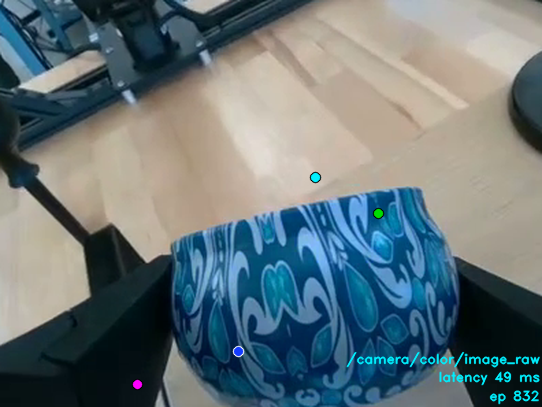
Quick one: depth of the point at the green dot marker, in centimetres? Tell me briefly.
8.2 cm from the camera.
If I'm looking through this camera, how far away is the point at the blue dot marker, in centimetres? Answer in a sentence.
The camera is 7.8 cm from the point at the blue dot marker.
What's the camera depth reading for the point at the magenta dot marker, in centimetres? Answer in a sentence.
The camera is 7.9 cm from the point at the magenta dot marker.
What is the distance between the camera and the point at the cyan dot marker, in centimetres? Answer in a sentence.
It's roughly 37.7 cm from the lens.
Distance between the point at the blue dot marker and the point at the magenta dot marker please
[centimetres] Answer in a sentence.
I get 1.9 cm.
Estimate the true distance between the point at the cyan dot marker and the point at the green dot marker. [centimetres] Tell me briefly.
roughly 29.7 cm
